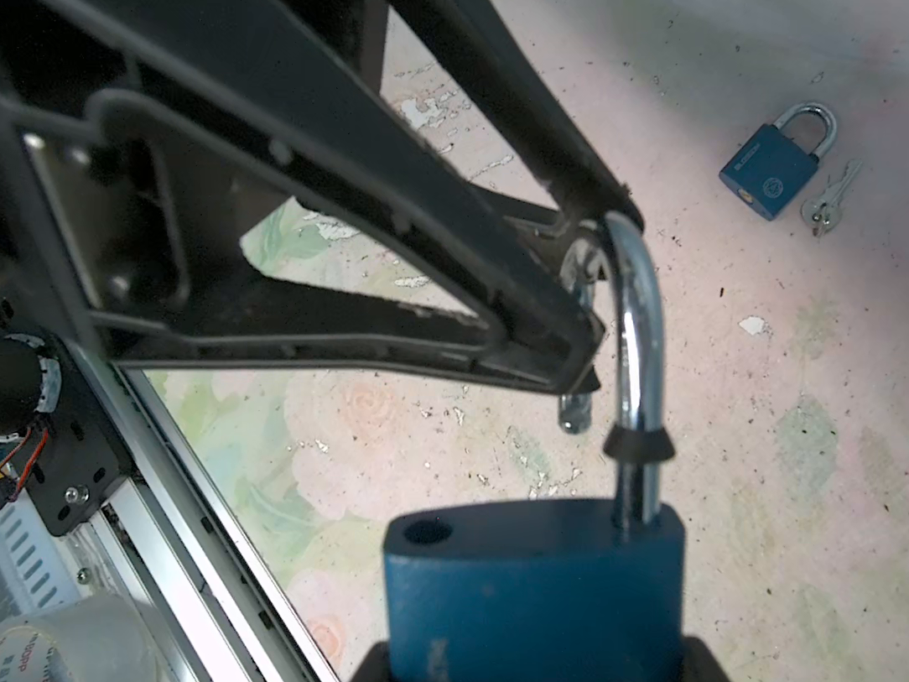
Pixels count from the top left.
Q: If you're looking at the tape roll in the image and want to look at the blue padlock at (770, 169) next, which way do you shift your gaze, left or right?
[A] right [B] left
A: A
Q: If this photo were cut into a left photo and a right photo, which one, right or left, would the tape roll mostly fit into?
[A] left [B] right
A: A
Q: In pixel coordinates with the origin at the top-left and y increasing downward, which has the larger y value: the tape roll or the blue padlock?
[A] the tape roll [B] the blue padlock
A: A
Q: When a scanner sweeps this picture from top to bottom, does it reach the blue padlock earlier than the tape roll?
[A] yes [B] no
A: A
